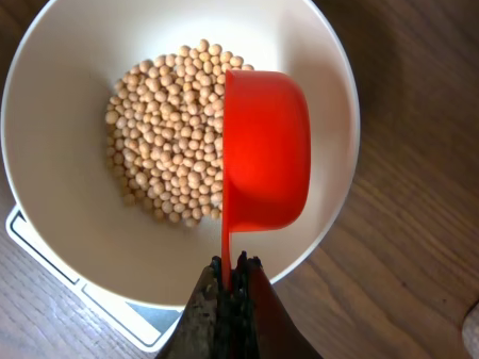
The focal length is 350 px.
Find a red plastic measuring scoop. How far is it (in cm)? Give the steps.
Pixel: (266, 133)
Edge pixels: (223, 179), (307, 181)
Apparent span = √((307 - 223)² + (181 - 179)²) = 84 px
True span ≈ 2.4 cm
Distance = focal length × true span / apparent span = 350 × 2.4 / 84 = 10.0 cm
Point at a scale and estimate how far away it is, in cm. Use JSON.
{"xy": [146, 323], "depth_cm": 25.5}
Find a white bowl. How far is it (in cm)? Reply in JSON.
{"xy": [117, 19], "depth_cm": 18.2}
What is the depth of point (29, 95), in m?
0.17
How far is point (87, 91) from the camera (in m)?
0.20
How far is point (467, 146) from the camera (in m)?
0.24
